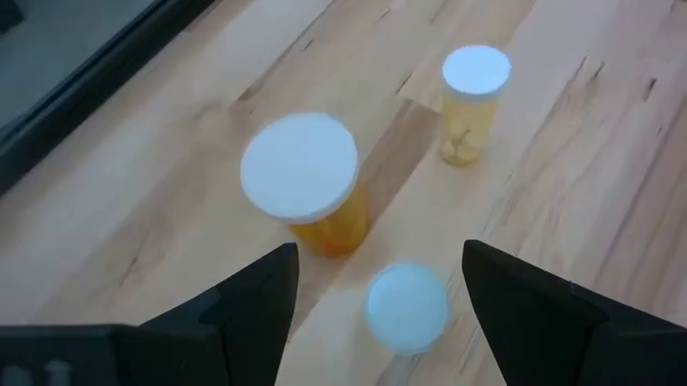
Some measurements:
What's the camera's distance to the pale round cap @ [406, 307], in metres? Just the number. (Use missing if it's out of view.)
0.107

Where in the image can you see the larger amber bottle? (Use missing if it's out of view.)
[301, 176]

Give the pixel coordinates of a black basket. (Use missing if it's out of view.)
missing

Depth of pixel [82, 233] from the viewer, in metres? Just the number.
0.213

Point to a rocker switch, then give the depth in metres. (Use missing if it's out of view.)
missing

